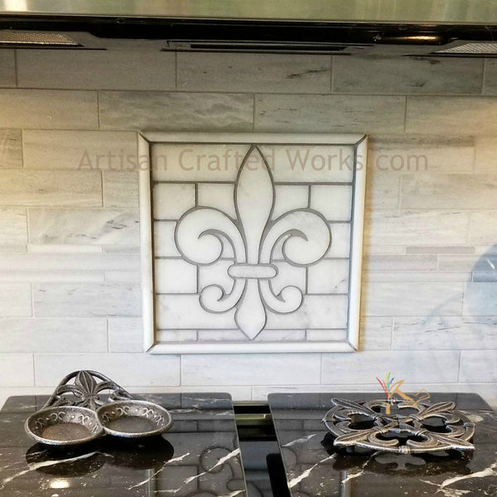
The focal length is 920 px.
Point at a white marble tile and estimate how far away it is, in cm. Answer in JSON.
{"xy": [98, 72], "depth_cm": 162.0}
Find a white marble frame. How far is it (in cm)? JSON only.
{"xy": [148, 241], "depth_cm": 166.4}
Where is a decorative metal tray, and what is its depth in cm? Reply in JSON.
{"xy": [398, 426], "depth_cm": 150.5}
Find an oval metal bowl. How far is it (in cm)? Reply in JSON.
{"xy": [64, 426], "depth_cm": 150.6}
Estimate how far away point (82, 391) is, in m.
1.57
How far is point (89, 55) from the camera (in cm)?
161.5
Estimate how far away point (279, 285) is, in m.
1.70
